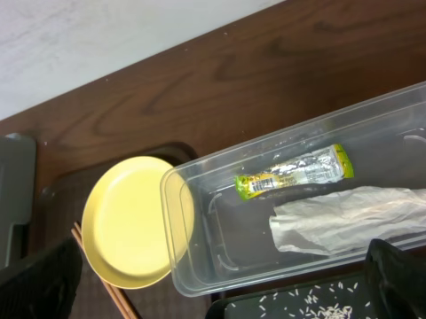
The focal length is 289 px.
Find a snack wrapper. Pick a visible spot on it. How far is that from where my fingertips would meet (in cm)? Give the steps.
Where the fingertips would meet: pixel (218, 263), depth ≈ 9.5 cm
Snack wrapper: pixel (295, 172), depth ≈ 33.6 cm
Forward = object depth - fingertip depth = 33.6 - 9.5 = 24.1 cm
Right of the fingertips ≈ 8.9 cm
Down from the fingertips ≈ -1.8 cm
Straight-line distance = √(forward² + right² + down²) = √(24.1² + 8.9² + (-1.8)²) = 25.8 cm
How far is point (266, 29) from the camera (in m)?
0.45
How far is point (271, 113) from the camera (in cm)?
41.0
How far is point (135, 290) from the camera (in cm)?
40.0
